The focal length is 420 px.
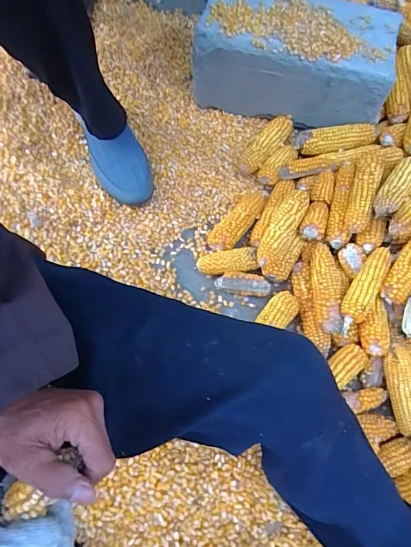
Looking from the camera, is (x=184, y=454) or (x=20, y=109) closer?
(x=184, y=454)

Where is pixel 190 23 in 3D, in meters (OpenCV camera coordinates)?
(-0.037, -0.637, 1.047)

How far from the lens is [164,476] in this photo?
63.2cm

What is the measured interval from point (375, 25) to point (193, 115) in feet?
1.375

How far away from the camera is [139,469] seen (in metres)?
0.633

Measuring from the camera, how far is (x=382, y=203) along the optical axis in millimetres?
705

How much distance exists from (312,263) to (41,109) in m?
0.658

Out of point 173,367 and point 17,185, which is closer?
point 173,367

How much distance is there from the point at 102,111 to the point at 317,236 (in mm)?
428

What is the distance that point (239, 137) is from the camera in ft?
2.948

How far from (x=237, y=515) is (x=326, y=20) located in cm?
92.4

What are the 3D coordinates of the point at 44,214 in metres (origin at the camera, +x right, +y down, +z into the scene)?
(-0.306, -0.114, 0.819)

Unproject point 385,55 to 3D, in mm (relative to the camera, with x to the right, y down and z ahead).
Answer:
(350, -424, 779)

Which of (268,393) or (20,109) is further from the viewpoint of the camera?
(20,109)

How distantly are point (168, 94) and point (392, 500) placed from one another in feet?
2.865

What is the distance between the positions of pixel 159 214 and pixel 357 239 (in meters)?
0.381

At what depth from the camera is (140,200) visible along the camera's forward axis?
81.1 cm

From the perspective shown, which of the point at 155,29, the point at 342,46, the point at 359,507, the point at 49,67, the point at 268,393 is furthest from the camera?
the point at 155,29

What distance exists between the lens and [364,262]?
738 mm

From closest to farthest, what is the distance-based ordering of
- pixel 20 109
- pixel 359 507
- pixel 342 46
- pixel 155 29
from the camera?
pixel 359 507 → pixel 342 46 → pixel 20 109 → pixel 155 29

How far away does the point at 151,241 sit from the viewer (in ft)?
2.675

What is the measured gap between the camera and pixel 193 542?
0.615 metres

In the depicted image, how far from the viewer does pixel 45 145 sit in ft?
2.871
